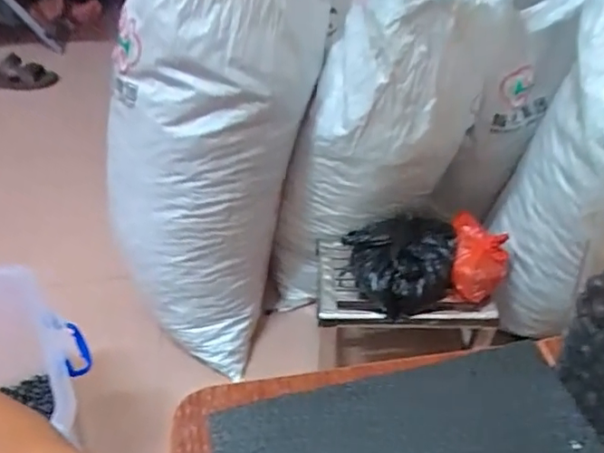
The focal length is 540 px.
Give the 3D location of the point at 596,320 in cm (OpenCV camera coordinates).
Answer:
(18.9, 6.0, 33.8)

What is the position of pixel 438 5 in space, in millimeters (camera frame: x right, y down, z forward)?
(165, -266, 643)

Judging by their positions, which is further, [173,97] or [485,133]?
[485,133]

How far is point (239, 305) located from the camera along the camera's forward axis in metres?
1.004

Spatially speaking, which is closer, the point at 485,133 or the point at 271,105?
the point at 271,105

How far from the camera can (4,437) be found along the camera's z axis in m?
0.328

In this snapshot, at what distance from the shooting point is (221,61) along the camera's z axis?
780 mm

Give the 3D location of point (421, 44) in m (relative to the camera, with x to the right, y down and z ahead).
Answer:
(0.159, -0.242, 0.712)

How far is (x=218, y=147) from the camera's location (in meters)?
0.825

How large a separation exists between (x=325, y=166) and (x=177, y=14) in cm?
33.3

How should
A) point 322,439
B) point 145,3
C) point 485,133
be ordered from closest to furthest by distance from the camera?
point 322,439, point 145,3, point 485,133

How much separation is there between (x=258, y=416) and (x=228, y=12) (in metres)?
0.560

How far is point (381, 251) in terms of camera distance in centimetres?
90.1

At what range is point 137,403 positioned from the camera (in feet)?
3.233

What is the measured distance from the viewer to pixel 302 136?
0.946m

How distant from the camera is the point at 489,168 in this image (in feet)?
3.369

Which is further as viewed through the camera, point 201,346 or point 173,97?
point 201,346

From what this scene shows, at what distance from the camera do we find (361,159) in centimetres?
87.6

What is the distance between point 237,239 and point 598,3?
64.3 cm

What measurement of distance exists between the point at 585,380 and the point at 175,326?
756 millimetres

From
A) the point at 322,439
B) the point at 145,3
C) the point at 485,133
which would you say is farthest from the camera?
the point at 485,133

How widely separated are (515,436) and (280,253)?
2.659ft

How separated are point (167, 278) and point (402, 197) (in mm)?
429
